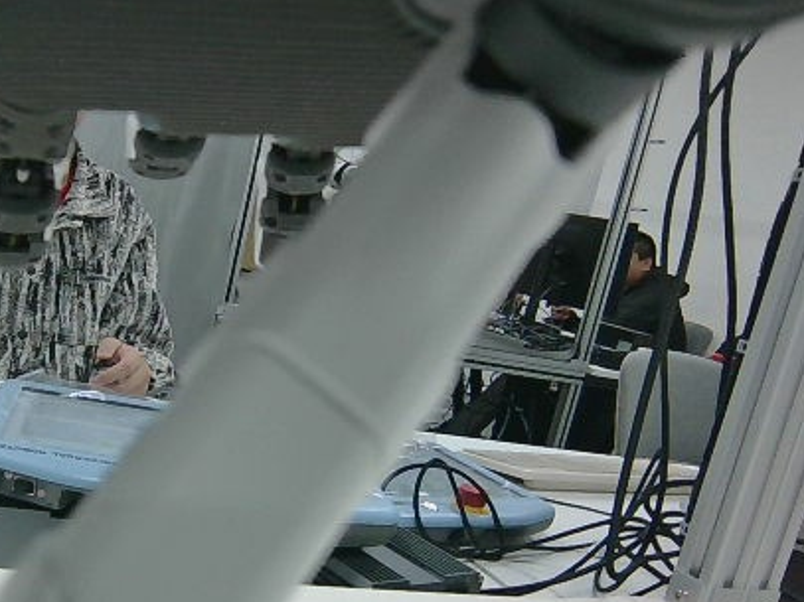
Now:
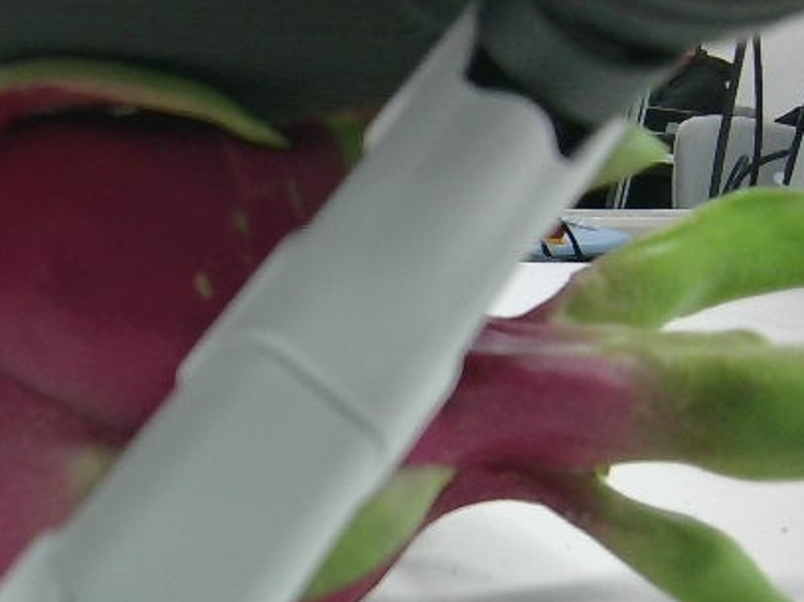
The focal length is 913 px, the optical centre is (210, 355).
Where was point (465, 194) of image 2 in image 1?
moved
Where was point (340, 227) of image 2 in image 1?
moved
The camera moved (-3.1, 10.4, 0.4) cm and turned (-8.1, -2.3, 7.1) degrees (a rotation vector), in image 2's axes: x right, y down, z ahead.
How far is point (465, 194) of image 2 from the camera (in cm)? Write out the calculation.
In image 1: it moved, so can't triangulate
Depth ≈ 8.3 cm
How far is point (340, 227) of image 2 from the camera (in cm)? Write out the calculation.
In image 1: it moved, so can't triangulate
Depth ≈ 8.5 cm
